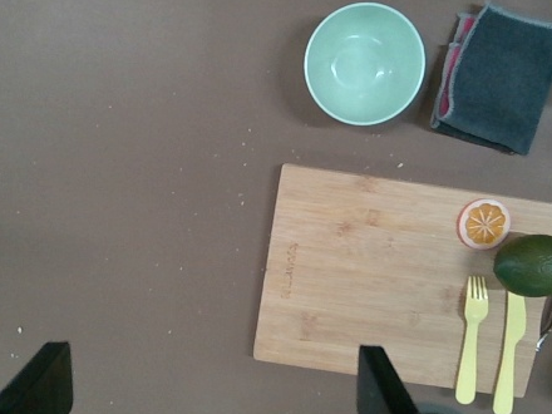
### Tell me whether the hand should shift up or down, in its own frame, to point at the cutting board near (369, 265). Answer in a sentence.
Go down.

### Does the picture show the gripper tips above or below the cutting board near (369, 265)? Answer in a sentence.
In the picture, the gripper tips are below the cutting board near (369, 265).

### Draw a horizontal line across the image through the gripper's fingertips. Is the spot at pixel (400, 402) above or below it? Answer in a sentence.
In the image, the spot at pixel (400, 402) is below the gripper's fingertips.

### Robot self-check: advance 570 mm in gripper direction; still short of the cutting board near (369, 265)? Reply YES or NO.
NO

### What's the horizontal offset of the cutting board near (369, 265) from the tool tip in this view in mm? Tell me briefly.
149 mm right.

